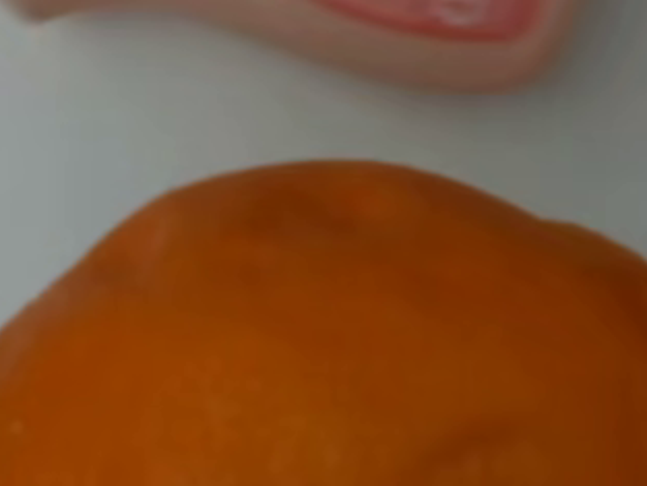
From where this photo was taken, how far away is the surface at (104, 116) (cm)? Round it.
The camera is 20cm from the surface at (104, 116).

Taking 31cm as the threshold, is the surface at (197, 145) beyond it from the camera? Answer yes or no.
No

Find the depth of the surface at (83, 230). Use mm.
The depth is 199mm.

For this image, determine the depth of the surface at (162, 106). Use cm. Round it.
Roughly 20cm from the viewpoint.

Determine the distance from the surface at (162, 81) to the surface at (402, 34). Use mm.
About 46mm.

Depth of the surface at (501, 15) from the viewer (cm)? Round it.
Close to 17cm.

